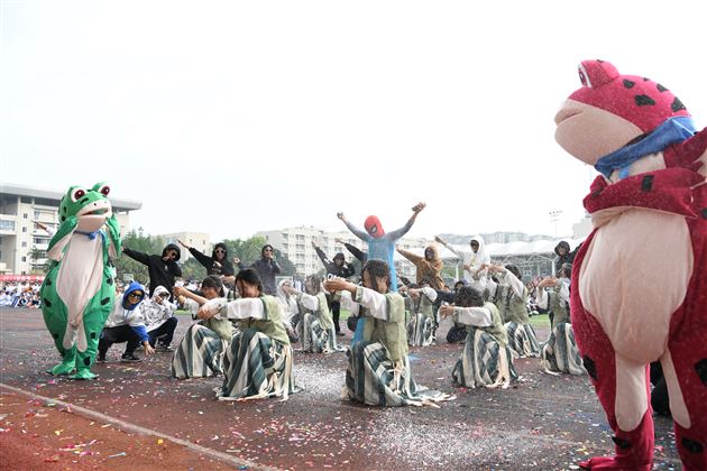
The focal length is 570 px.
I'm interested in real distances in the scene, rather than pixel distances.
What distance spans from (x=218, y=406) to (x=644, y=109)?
15.8 feet

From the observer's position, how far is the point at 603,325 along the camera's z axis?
308 centimetres

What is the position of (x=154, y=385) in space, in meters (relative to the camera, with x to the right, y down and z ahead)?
(-2.58, 1.94, 7.41)

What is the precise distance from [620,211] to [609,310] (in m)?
0.53

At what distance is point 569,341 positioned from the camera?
26.1ft

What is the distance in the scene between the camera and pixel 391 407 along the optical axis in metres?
5.61

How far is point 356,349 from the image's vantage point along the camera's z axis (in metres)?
5.78

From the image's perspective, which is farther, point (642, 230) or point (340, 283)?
point (340, 283)

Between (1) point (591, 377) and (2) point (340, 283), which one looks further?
(2) point (340, 283)

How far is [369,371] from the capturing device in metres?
5.71

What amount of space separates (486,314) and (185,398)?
362cm

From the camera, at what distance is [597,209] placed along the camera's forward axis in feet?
10.5

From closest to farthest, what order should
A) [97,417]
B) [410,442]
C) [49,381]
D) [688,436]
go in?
[688,436], [410,442], [97,417], [49,381]

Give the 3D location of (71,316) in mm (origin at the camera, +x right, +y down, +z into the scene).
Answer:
(-3684, 1062, 7469)

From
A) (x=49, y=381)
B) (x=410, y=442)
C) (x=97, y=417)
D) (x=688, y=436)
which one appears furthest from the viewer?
(x=49, y=381)

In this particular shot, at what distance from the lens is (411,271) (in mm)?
67938

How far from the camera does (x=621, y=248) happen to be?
297cm

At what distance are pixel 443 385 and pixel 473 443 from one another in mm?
2809

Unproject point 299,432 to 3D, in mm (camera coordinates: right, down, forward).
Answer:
(-455, 1646, 4781)

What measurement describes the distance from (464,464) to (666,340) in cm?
159

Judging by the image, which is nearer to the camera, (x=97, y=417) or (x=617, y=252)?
(x=617, y=252)

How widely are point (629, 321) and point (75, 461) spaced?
3.63 metres

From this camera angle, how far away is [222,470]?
12.3 feet
